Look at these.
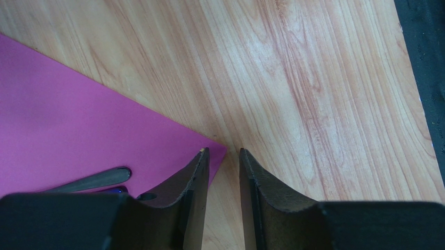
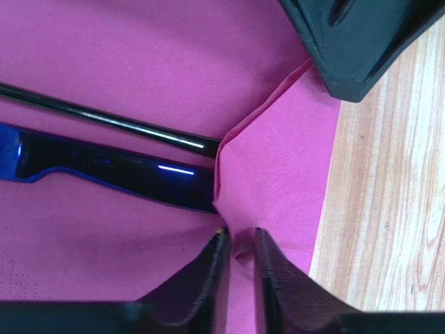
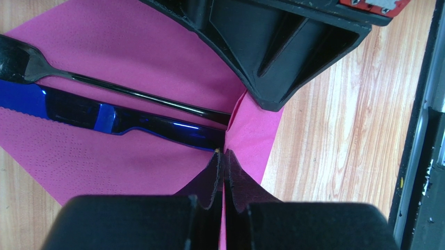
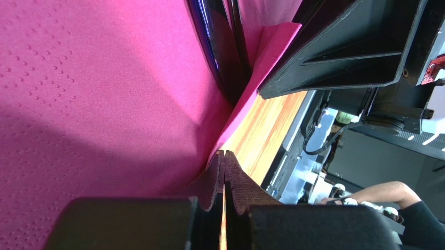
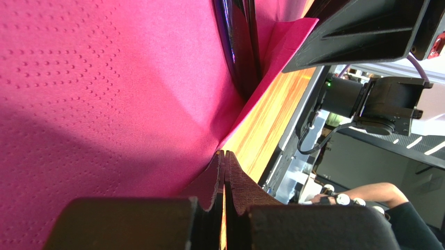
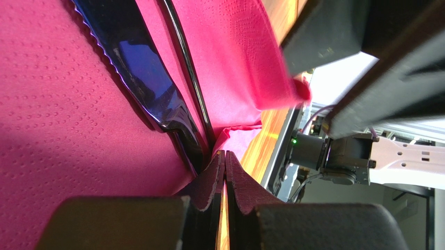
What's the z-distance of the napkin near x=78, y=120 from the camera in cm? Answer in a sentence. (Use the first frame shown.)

That's 16.5cm.

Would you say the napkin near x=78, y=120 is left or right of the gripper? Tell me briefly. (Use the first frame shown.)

Left.

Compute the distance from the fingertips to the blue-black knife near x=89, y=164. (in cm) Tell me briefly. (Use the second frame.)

roughly 6.4cm

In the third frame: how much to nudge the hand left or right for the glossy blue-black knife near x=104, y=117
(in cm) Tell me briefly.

7.6cm to the left, approximately.

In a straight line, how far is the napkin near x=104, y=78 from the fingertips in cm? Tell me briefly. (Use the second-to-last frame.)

Looks like 9.8cm.

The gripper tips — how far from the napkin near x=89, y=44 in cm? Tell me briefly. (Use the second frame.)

Something like 9.1cm.

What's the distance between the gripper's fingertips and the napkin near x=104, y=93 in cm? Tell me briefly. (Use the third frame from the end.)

My estimate: 9.3cm.

